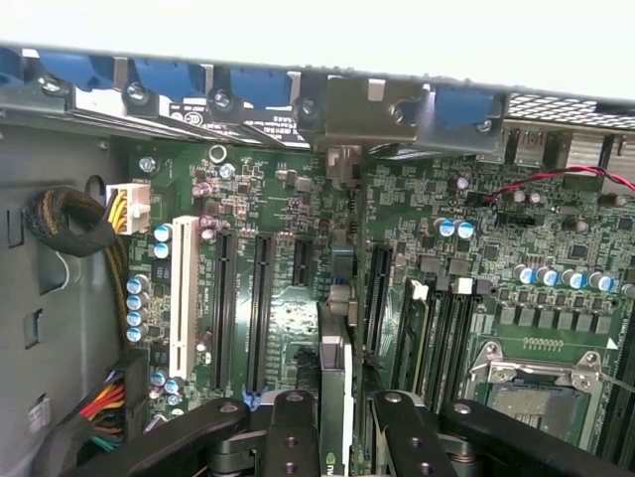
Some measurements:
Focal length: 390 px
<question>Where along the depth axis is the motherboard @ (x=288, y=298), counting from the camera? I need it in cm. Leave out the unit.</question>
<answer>21.3</answer>
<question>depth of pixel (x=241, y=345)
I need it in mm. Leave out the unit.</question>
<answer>218</answer>
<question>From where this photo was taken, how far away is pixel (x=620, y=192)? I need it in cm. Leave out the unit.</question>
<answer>17.1</answer>
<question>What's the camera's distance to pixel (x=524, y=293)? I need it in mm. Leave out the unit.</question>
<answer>209</answer>
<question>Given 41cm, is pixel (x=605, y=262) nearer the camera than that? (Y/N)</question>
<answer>Y</answer>
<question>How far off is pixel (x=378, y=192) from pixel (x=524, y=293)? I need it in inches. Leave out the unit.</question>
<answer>3.8</answer>
